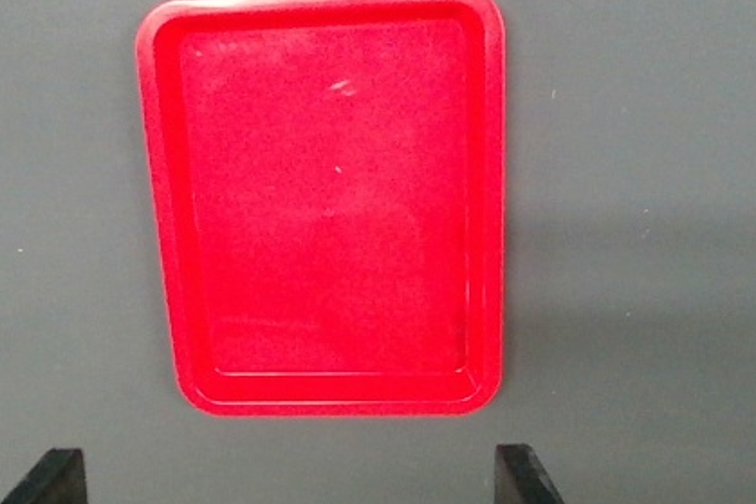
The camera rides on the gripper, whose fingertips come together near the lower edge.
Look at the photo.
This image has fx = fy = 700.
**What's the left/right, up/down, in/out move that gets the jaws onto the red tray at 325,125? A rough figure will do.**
0cm right, then 11cm up, then 38cm forward.

